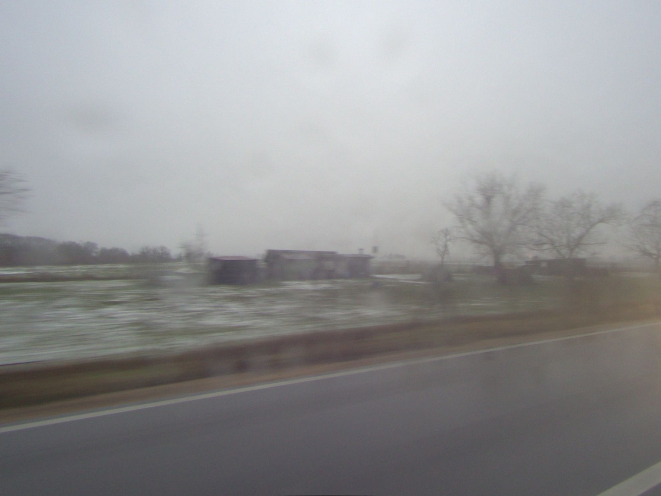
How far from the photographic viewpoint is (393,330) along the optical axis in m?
10.8

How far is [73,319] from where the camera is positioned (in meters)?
15.1

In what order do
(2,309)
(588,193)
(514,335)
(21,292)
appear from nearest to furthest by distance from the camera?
(514,335), (2,309), (21,292), (588,193)

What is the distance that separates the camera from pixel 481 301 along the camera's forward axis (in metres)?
21.5

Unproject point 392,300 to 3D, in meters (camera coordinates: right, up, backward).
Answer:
(3.25, -2.63, -21.31)

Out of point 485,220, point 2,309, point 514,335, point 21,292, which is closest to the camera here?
point 514,335

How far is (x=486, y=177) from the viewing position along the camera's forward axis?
3647cm

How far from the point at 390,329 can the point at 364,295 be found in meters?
13.7

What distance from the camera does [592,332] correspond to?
28.9ft

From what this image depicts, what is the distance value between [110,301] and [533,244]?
31.1 m

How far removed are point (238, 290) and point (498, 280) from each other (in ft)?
77.9

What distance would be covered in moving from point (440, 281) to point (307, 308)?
7.41 m

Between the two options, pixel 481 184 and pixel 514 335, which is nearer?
pixel 514 335

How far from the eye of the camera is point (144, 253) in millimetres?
22852

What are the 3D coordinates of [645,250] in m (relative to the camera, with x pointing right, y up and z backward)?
(27.91, -0.20, -36.04)

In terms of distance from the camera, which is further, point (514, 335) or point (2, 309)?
point (2, 309)

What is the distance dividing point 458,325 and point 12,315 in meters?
17.0

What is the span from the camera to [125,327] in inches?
513

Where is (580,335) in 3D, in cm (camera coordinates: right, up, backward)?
(508, -170, -825)

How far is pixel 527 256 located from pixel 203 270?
173ft

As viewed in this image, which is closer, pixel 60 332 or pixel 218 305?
pixel 60 332

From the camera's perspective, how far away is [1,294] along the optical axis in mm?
22926

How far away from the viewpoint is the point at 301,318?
14832 millimetres
